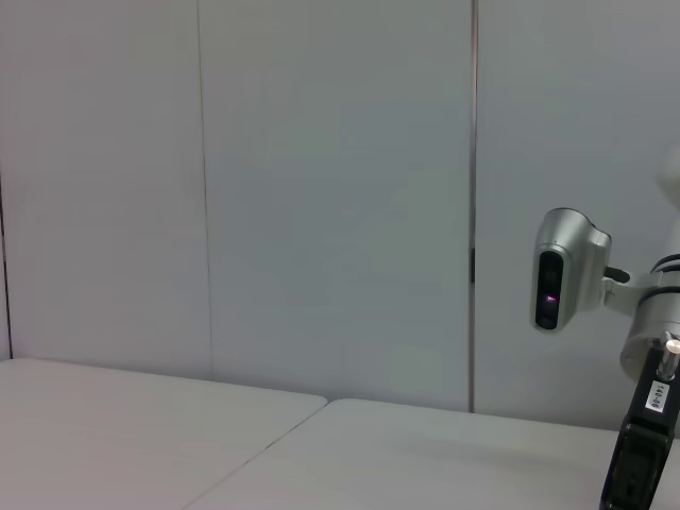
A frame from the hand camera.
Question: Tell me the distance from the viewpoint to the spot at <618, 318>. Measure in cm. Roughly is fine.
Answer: 71 centimetres

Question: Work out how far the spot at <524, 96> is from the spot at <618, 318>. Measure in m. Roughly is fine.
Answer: 0.26 metres

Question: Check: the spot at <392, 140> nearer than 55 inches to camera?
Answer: Yes

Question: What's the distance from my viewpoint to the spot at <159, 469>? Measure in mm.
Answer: 635 millimetres

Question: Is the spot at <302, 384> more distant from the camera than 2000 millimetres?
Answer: No

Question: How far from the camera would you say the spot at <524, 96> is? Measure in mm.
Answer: 719 millimetres

